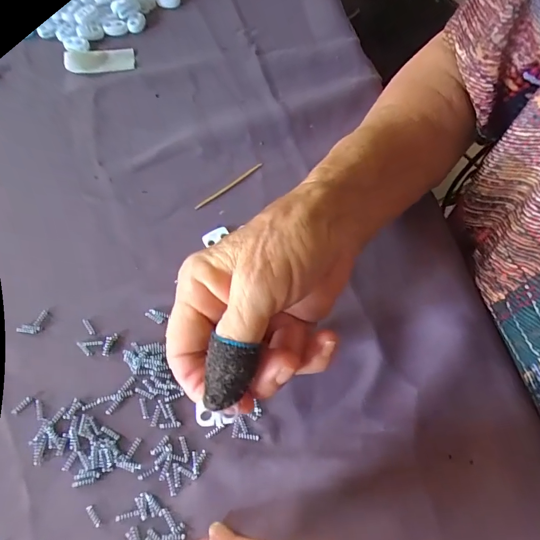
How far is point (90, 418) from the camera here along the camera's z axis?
0.220m

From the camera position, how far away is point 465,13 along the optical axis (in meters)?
0.245

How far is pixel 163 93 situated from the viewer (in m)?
0.322

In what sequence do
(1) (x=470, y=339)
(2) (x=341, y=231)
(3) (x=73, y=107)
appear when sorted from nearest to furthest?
1. (2) (x=341, y=231)
2. (1) (x=470, y=339)
3. (3) (x=73, y=107)

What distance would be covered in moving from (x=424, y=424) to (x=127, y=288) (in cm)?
19.5

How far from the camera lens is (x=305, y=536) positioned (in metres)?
0.194

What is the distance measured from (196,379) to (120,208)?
157 mm

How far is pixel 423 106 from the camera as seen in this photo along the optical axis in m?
0.244

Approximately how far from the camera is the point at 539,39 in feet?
0.662

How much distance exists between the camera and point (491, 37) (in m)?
0.211

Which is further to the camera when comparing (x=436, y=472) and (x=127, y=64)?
(x=127, y=64)

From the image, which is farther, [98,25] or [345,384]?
[98,25]

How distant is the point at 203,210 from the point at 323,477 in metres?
0.185

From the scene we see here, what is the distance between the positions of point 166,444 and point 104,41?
339 millimetres

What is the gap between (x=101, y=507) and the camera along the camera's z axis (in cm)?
20.3

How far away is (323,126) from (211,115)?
0.294 ft

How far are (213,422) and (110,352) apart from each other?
10.2 cm

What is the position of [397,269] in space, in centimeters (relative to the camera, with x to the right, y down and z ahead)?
(8.4, 0.0, 25.5)

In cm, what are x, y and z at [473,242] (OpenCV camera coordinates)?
(14.6, -2.0, 27.7)

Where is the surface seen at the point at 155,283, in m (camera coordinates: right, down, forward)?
(-0.075, 0.009, 0.254)

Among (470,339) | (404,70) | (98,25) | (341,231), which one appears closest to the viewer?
(341,231)

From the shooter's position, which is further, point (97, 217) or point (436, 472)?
point (97, 217)

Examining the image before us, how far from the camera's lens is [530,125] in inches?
8.21
